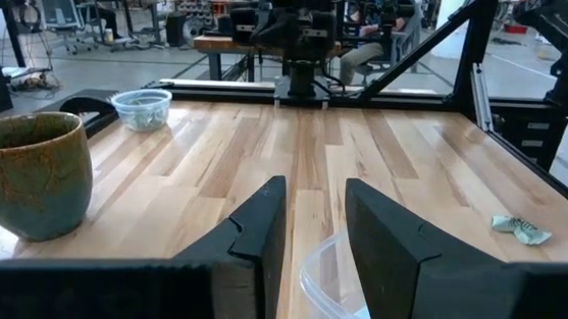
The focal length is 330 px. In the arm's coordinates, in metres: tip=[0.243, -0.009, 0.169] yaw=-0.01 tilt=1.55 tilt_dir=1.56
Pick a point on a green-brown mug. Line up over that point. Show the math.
Green-brown mug: pixel (26, 156)
Going straight down, the gripper lands: below the image
Gap right in the image ≈ -0.238 m
Gap up in the image ≈ 0.163 m
Image right, in the arm's axes = (cos(yaw), sin(yaw)) = (cos(-0.01), sin(-0.01)) = (1.000, -0.010)
Image up, in the arm's axes = (-sin(yaw), cos(yaw)) = (0.010, 1.000)
Move = gap right × image right + gap up × image up = -0.238 × (1.000, -0.010) + 0.163 × (0.010, 1.000) = (-0.236, 0.165) m
New position = tip + move = (0.243, -0.009) + (-0.236, 0.165) = (0.007, 0.156) m
Length of the move = √((-0.236)² + 0.165²) = 0.288 m
Lined up before moving (within 0.02 m)? 0.288 ≥ 0.02, so no
